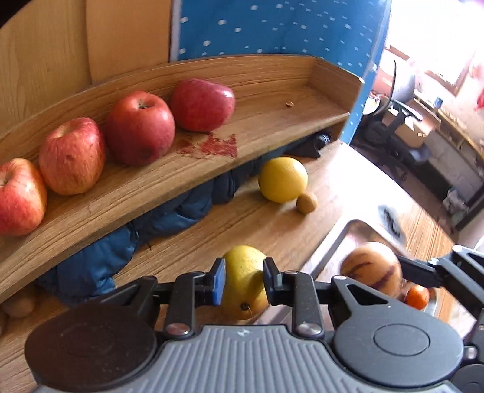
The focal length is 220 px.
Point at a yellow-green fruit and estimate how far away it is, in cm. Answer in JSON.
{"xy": [244, 299], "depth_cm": 13.3}
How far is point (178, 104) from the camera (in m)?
0.199
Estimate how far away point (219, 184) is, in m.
0.247
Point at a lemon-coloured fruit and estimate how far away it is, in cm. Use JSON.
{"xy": [283, 178], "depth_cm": 25.2}
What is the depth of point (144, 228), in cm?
19.7
